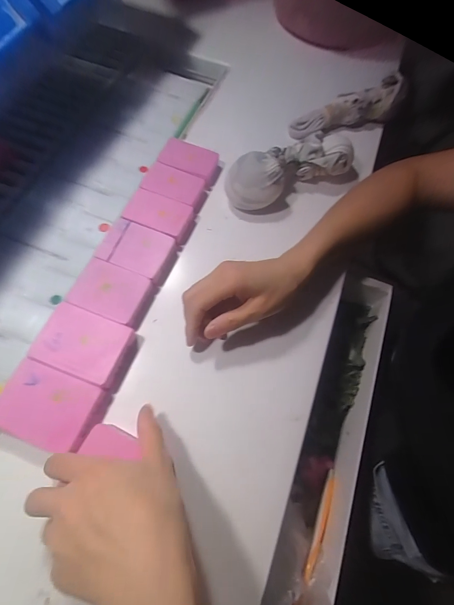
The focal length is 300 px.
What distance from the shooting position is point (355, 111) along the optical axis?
39.6cm

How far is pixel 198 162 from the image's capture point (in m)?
0.363

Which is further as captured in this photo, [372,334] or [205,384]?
[372,334]

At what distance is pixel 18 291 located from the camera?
0.303 meters

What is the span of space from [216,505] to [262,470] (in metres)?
0.048

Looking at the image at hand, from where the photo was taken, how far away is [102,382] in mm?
262

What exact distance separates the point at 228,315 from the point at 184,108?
1.058 ft

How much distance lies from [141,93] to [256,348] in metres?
0.394

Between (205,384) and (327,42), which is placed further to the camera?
(327,42)

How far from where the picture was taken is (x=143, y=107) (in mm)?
403

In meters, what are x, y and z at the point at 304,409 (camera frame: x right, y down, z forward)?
(0.074, 0.103, 0.283)

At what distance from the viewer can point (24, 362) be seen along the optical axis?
0.263 metres

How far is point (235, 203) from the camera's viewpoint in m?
0.350

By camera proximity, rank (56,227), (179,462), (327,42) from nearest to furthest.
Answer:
1. (179,462)
2. (56,227)
3. (327,42)

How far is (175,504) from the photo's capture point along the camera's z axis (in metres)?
0.185

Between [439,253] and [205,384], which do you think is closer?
[205,384]

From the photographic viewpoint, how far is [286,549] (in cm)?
29.0

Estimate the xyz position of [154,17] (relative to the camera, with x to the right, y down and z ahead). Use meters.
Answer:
(-0.117, -0.462, 0.479)

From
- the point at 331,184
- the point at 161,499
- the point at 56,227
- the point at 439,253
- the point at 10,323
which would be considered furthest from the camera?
the point at 439,253

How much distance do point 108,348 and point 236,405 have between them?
0.432 ft

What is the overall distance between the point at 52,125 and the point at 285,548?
570 millimetres

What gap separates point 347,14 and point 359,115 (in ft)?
0.438

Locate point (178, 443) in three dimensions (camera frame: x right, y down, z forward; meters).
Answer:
(-0.043, 0.127, 0.266)
